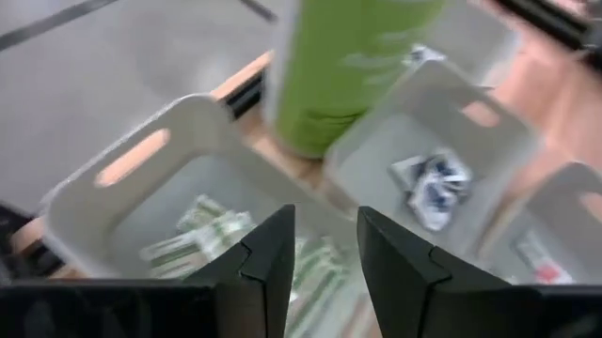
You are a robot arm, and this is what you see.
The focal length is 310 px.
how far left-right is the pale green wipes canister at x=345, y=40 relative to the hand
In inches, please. 0.6 inches right
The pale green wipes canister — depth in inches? Approximately 7.3 inches
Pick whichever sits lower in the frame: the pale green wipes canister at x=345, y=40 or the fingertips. The fingertips
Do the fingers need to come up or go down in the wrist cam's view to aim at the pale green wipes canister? Up
